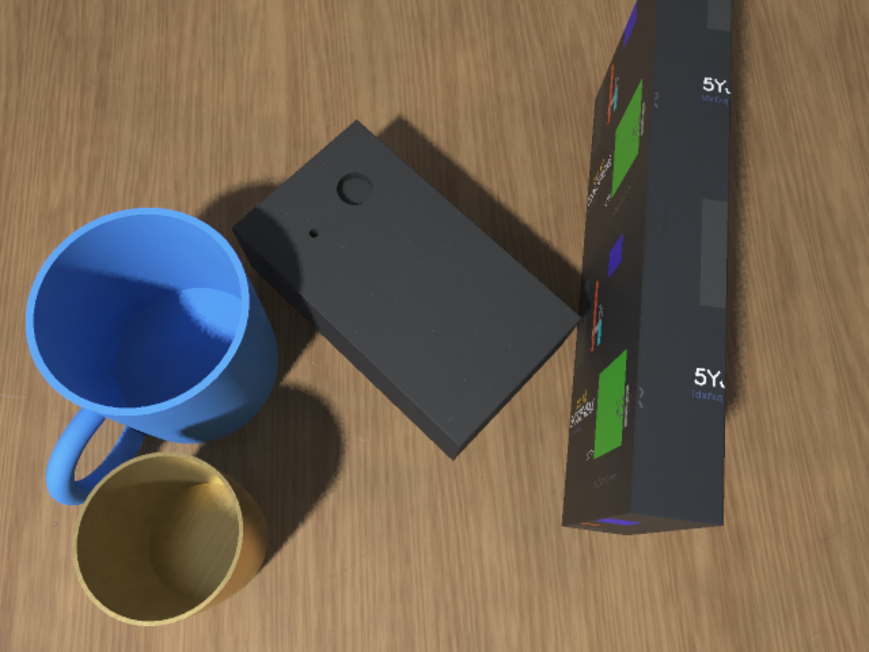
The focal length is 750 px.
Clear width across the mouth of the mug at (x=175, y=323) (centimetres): 7.9 cm
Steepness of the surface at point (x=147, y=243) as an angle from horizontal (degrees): 89°
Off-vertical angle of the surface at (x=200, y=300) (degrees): 90°
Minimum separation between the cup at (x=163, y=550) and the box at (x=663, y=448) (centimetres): 13.4 cm
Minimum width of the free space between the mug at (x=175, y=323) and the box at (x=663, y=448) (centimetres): 14.5 cm
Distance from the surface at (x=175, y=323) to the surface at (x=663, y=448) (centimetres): 24.2 cm
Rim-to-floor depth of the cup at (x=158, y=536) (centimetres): 7.1 cm
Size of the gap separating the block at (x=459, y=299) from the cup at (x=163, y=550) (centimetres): 7.5 cm
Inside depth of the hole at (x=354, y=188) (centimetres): 0.6 cm
